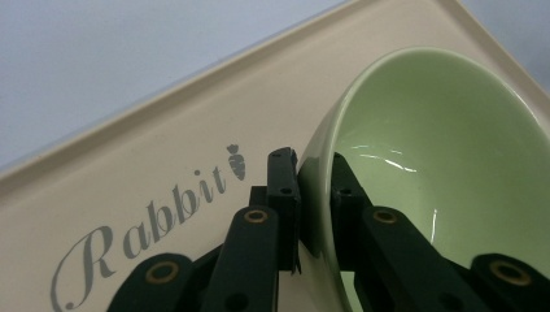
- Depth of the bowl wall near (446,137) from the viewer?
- 12.1cm
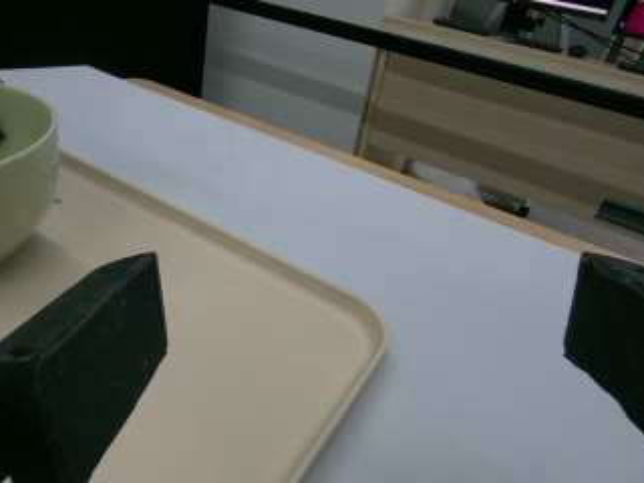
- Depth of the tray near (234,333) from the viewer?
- 22.9cm
